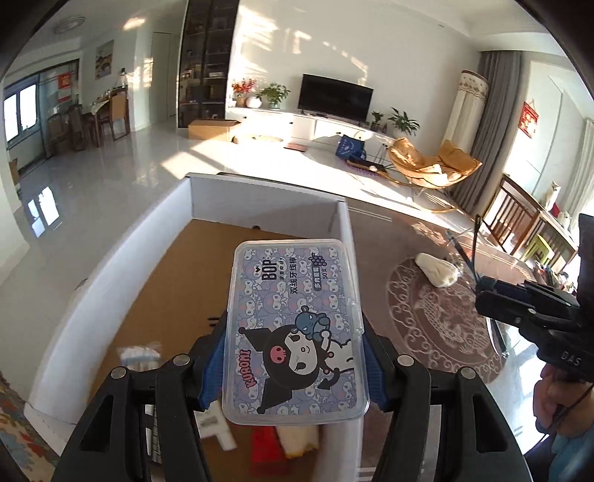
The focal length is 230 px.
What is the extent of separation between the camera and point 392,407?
6.4cm

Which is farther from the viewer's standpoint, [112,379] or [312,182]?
[312,182]

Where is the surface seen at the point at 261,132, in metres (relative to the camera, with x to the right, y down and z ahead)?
(-0.390, -1.646, 2.677)

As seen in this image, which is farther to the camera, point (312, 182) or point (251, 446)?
point (312, 182)

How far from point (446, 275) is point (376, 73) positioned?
2.991m

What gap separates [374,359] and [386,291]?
341 mm

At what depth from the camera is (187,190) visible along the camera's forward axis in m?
0.401

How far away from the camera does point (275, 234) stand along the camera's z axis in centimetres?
45.2

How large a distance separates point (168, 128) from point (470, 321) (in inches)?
168.56

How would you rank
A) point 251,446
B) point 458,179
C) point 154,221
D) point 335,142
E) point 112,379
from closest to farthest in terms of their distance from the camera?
1. point 112,379
2. point 251,446
3. point 154,221
4. point 458,179
5. point 335,142

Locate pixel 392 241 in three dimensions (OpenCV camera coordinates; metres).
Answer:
(0.246, -0.040, 0.515)

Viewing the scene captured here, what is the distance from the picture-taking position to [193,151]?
2218 mm

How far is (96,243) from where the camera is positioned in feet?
3.843

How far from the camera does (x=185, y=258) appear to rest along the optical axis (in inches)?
14.77

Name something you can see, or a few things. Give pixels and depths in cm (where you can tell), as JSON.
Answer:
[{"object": "clear plastic case", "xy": [297, 329]}, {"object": "open white box", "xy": [266, 209], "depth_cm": 42.2}]

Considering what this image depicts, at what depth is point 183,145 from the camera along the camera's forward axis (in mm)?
2388

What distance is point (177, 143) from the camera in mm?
2431

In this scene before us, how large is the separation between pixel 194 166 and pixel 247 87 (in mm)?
1519
